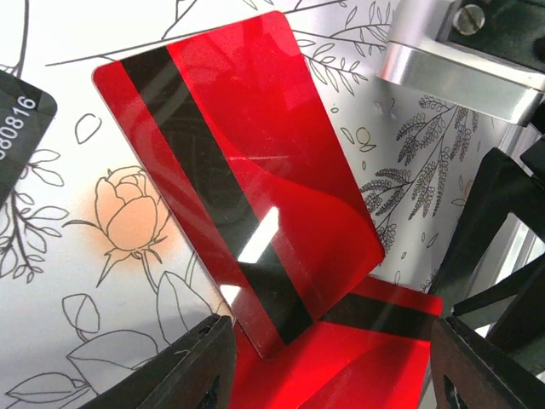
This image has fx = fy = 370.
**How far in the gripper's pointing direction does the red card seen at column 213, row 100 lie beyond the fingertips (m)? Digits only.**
0.023

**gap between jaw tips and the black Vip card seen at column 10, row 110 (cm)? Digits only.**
8.5

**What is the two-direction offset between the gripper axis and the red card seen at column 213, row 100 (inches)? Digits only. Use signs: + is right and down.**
[-1.2, -2.2]

